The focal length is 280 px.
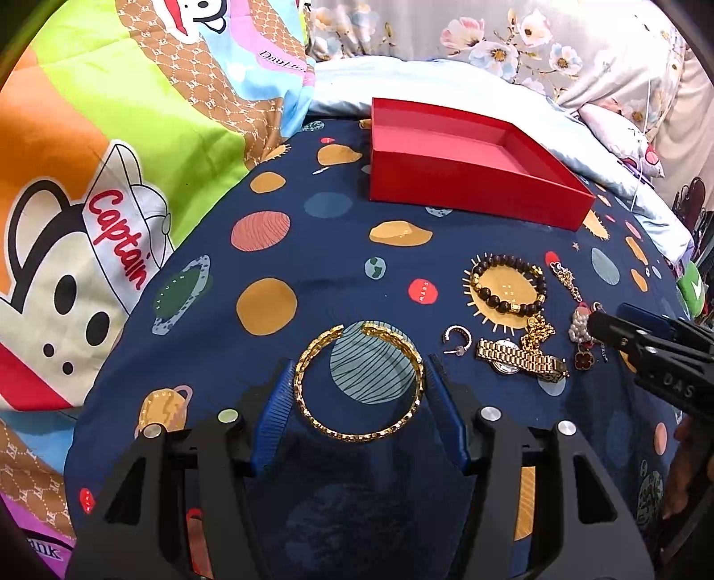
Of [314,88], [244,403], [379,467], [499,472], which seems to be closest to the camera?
[499,472]

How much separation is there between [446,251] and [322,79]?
1.792 feet

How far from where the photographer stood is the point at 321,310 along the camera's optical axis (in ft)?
0.516

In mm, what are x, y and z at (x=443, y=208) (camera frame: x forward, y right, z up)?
(234, 79, 74)

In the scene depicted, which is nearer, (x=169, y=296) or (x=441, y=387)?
(x=441, y=387)

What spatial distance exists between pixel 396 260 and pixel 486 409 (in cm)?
12.6

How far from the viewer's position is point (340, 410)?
0.406 feet

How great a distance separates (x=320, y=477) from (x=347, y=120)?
1.538 ft

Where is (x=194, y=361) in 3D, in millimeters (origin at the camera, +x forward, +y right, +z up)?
(131, -91, -40)

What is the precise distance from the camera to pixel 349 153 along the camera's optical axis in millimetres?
297

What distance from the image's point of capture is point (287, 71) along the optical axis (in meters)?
0.384

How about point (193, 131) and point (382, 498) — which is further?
point (193, 131)

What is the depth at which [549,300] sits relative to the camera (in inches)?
6.83

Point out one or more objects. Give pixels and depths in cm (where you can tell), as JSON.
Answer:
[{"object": "dark blue planet-print cloth", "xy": [313, 276], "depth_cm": 17.2}, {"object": "gold bangle", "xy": [358, 384]}]

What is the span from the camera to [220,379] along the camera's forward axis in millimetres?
127

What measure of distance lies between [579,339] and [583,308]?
0.039 metres

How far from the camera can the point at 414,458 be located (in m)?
0.108

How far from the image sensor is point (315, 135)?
34.7cm
